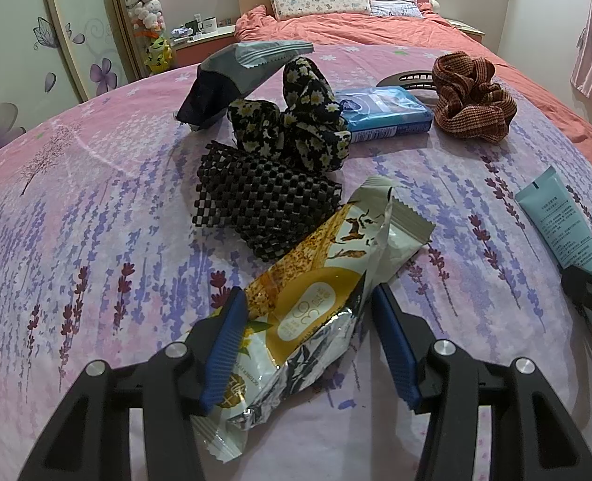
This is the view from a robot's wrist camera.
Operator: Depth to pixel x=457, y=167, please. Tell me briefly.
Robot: Estimated at 17.0 cm.
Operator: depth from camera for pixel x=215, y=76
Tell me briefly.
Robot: About 15.3 cm.
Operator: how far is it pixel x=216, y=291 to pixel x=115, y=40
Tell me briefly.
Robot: Best guess: 207.9 cm.
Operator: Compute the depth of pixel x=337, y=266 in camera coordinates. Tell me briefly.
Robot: Maybe 10.7 cm.
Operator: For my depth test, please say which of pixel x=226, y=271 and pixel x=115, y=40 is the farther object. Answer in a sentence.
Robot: The farther one is pixel x=115, y=40.
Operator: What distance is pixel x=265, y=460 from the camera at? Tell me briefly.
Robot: 8.5 cm or so.
